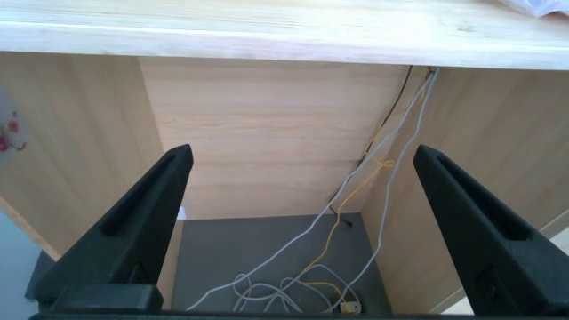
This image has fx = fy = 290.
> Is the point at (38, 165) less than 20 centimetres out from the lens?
No
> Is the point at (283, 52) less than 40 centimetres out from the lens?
Yes
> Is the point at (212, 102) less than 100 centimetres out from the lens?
Yes
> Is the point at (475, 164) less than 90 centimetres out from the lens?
Yes
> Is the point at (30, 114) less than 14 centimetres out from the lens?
No
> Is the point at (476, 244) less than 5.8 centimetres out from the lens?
No
